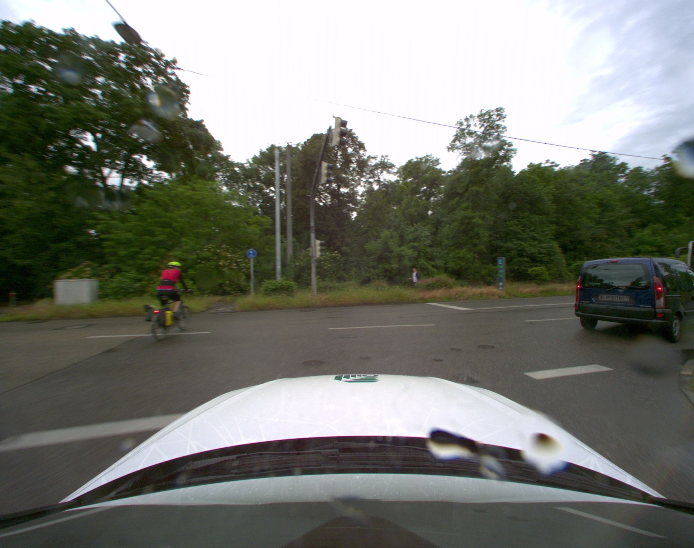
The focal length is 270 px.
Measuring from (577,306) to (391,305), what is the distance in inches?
293

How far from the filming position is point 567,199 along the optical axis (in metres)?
26.8

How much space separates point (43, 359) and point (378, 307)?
10.1 m

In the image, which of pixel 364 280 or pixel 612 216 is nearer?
pixel 364 280

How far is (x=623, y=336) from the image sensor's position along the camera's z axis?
6002 millimetres

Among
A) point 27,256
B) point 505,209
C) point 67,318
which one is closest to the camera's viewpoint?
point 67,318

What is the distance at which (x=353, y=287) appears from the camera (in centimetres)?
1403

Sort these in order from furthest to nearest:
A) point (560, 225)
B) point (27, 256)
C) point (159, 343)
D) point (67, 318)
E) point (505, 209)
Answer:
1. point (560, 225)
2. point (505, 209)
3. point (27, 256)
4. point (67, 318)
5. point (159, 343)

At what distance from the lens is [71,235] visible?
17.3 meters

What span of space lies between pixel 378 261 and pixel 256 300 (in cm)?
1116

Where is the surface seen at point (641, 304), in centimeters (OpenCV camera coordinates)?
(617, 64, 549)

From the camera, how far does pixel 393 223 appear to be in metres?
32.2

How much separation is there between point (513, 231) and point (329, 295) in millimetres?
19080

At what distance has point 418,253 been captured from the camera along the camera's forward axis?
21392mm

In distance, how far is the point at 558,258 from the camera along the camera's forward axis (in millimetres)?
22896

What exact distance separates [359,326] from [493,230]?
21465 mm

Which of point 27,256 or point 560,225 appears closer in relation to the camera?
point 27,256

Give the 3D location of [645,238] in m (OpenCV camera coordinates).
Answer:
(32.34, -3.81, 28.28)

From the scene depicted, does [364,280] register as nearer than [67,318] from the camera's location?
No

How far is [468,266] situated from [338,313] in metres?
14.9

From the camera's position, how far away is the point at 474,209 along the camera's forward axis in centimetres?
2166

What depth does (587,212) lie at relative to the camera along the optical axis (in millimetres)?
28697

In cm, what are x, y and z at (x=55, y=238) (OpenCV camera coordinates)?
(-1733, -210, 1637)
